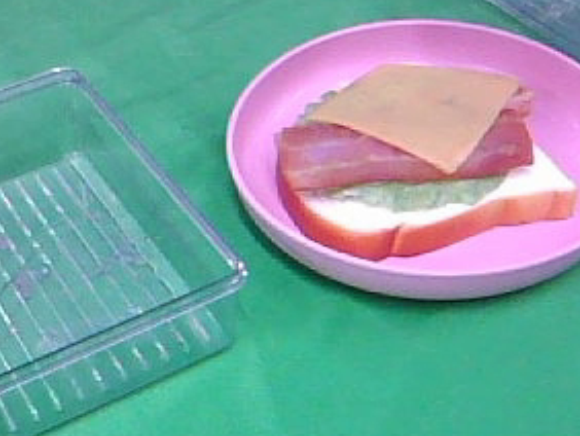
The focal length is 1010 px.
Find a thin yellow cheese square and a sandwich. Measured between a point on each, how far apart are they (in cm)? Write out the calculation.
Thin yellow cheese square: pixel (430, 112), depth: about 53.4 cm
Sandwich: pixel (416, 159), depth: about 50.9 cm
Offset across the image: about 3.2 cm
Depth offset = 53.4 - 50.9 = 2.5 cm
Straight-line distance = sqrt(offset across the image^2 + depth offset^2) = sqrt(3.2^2 + 2.5^2) = 4.1 cm
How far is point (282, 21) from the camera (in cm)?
65.8
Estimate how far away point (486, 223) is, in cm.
51.1
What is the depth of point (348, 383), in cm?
45.9
